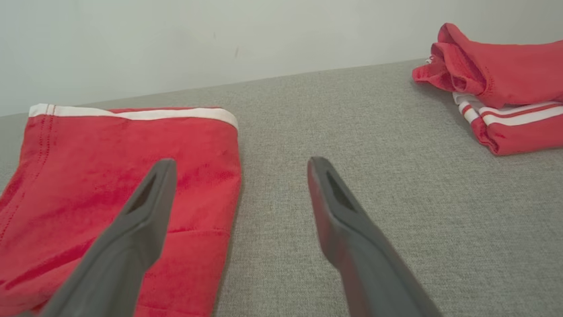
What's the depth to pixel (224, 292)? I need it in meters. Pixel (224, 292) sits about 0.186 meters away.
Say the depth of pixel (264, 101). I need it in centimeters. It's roughly 38.1 centimeters from the lens.
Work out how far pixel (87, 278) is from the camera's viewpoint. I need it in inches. The camera is 2.5 inches from pixel (87, 278).
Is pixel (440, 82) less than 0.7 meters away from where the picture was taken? yes
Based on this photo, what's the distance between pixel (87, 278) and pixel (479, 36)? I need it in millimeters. Roughly 687 millimeters in a straight line.
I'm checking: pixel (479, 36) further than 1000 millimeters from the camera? no
